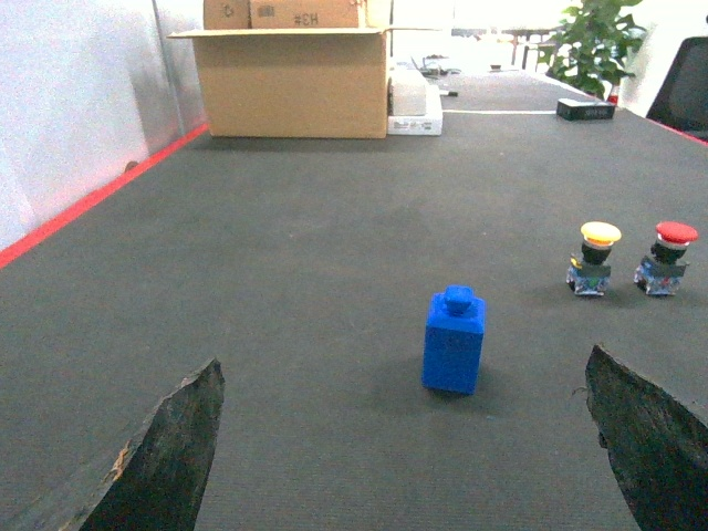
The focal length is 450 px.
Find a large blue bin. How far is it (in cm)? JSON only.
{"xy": [456, 314], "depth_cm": 35.8}
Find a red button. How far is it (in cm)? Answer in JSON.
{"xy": [672, 231], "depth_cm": 47.6}
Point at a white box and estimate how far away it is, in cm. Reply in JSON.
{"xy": [422, 126], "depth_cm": 113.9}
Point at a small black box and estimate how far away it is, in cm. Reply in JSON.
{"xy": [571, 110], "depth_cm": 129.5}
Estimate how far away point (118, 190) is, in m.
0.84
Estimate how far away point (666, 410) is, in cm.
7.7
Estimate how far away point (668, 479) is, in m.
0.08
